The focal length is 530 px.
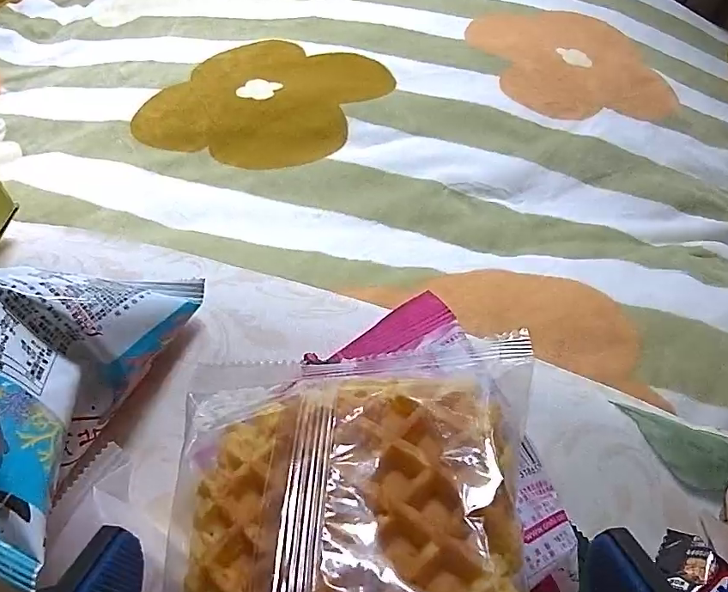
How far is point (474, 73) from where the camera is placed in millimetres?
587

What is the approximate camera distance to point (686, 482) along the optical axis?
15.4 cm

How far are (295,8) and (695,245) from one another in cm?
61.7

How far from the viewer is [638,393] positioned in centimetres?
30.1

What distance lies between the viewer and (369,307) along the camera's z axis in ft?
0.681

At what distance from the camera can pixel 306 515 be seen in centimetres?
10.5

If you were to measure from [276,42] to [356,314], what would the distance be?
576mm

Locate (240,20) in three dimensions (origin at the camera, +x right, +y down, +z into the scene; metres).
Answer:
(-0.177, -0.415, 0.691)

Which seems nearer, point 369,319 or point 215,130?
point 369,319

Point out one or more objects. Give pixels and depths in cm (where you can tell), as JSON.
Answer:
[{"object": "clear-wrapped waffle", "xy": [360, 528]}, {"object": "pink pack", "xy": [412, 331], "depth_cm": 18.1}, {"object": "flowered quilt", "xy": [446, 142], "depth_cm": 52.4}]

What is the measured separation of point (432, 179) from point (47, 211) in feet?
1.308

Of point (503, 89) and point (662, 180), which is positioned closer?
point (662, 180)

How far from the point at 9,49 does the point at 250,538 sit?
1.024m

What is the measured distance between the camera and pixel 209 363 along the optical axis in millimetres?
185

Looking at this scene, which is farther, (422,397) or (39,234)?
(39,234)

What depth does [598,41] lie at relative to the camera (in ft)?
2.065

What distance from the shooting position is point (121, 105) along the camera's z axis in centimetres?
59.0

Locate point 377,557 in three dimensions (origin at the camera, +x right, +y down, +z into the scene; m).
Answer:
(0.003, 0.051, 0.095)
